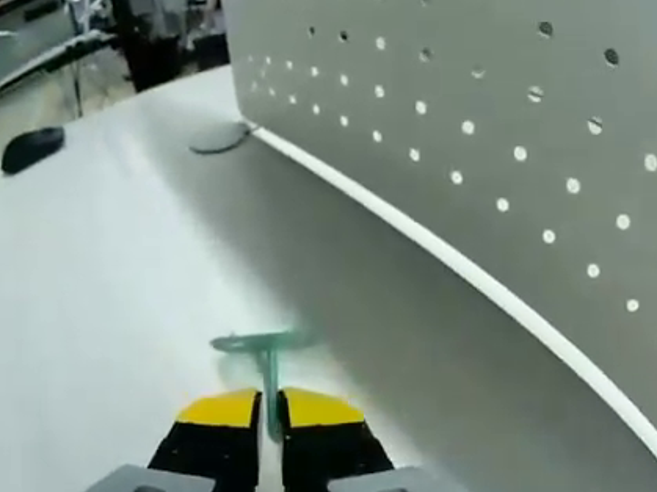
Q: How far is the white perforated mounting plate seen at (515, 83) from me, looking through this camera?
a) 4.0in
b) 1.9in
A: a)
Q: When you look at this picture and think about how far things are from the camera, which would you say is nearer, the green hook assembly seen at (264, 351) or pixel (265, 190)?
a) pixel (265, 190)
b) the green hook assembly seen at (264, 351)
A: b)
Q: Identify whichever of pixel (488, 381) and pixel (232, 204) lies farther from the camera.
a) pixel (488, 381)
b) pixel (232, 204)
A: b)
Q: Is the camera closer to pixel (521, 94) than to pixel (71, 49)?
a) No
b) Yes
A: b)
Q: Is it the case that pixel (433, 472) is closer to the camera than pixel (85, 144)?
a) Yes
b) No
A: a)
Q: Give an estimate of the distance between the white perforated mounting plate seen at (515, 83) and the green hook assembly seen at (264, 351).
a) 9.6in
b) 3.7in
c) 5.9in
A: c)
